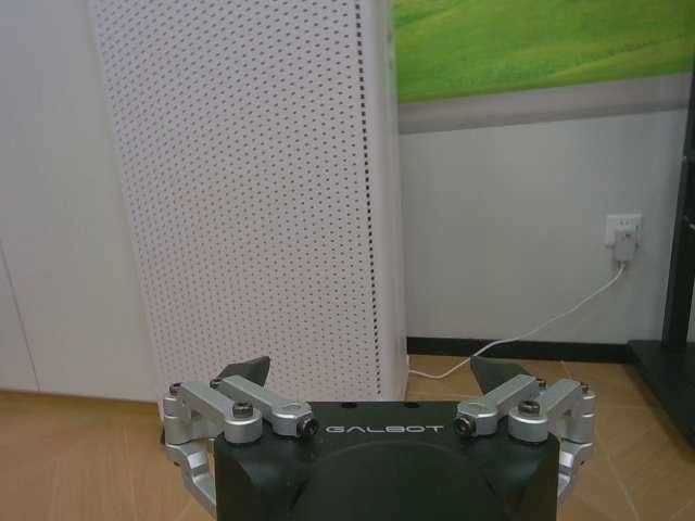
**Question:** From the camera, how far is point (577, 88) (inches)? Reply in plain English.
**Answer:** From the lens, point (577, 88) is about 43.4 inches away.

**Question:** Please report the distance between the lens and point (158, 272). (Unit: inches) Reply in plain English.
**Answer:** Point (158, 272) appears at a camera distance of 35.9 inches.

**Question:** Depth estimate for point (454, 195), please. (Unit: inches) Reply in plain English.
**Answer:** Measured from the camera, point (454, 195) is 49.1 inches away.

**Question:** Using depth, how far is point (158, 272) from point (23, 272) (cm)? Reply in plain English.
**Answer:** The distance separating point (158, 272) and point (23, 272) is roughly 44.0 centimetres.

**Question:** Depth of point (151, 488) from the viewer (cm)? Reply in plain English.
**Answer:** Seen from the camera, point (151, 488) lies at a depth of 87.7 centimetres.

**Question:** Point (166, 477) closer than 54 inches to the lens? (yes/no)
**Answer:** Yes.

